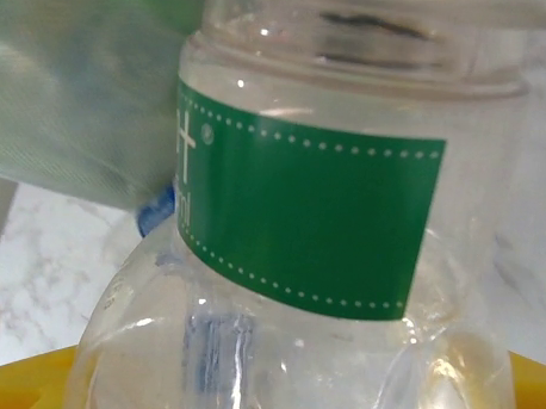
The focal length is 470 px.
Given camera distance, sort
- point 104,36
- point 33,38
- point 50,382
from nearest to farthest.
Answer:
point 50,382, point 33,38, point 104,36

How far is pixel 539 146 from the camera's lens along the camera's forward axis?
253 mm

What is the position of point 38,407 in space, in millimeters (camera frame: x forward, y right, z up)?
(71, -35, -30)

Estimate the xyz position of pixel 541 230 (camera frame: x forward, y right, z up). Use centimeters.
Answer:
(24.1, 13.6, -1.3)

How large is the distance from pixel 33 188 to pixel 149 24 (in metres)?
0.393

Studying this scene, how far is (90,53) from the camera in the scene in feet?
0.859

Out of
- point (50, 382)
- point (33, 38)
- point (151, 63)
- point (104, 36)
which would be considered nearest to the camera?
point (50, 382)

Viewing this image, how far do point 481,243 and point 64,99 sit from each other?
250 mm

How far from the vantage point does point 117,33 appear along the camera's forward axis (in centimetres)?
26.8

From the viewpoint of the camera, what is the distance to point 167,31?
29.7cm

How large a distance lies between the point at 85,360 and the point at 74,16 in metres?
0.225

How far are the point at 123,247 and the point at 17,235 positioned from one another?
0.737ft

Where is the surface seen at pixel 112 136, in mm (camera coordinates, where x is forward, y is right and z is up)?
(309, -107, 45)

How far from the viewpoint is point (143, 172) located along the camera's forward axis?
35.0 cm

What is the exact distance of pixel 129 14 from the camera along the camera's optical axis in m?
0.271

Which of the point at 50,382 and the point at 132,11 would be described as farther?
the point at 132,11

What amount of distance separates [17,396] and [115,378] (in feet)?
0.047

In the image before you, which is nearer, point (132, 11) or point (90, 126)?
point (132, 11)

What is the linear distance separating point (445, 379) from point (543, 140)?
0.224 meters

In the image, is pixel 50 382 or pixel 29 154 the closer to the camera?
pixel 50 382

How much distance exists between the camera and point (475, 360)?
0.265 ft

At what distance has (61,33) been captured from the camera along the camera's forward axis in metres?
0.246

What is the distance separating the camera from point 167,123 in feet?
1.063
